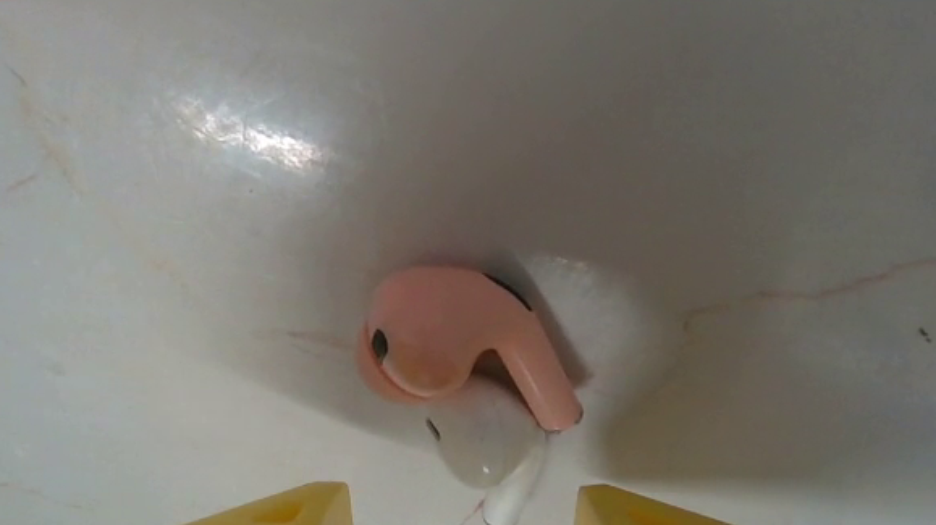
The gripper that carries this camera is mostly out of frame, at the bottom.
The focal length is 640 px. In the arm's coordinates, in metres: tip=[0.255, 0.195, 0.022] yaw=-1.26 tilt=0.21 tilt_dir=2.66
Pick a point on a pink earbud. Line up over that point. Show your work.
Pink earbud: pixel (455, 338)
Where the gripper would land: (472, 461)
Offset right in the image ~ -0.002 m
Offset up in the image ~ 0.034 m
Image right, in the arm's axes = (cos(yaw), sin(yaw)) = (cos(-1.26), sin(-1.26)) = (0.306, -0.952)
Image up, in the arm's axes = (-sin(yaw), cos(yaw)) = (0.952, 0.306)
Move = offset right * image right + offset up * image up = -0.002 * (0.306, -0.952) + 0.034 * (0.952, 0.306) = (0.032, 0.012) m
New position = tip + move = (0.255, 0.195) + (0.032, 0.012) = (0.287, 0.207) m
Length of the move = sqrt(0.032**2 + 0.012**2) = 0.034 m
Already lined up (within 0.02 m)? 0.034 >= 0.02, so no
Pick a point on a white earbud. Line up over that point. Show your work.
White earbud: pixel (487, 451)
Where the gripper would land: (472, 461)
Offset right in the image ~ 0.003 m
Offset up in the image ~ 0.014 m
Image right, in the arm's axes = (cos(yaw), sin(yaw)) = (cos(-1.26), sin(-1.26)) = (0.306, -0.952)
Image up, in the arm's axes = (-sin(yaw), cos(yaw)) = (0.952, 0.306)
Move = offset right * image right + offset up * image up = 0.003 * (0.306, -0.952) + 0.014 * (0.952, 0.306) = (0.014, 0.001) m
New position = tip + move = (0.255, 0.195) + (0.014, 0.001) = (0.269, 0.196) m
Length of the move = sqrt(0.014**2 + 0.001**2) = 0.014 m
Already lined up (within 0.02 m)? 0.014 < 0.02, so yes
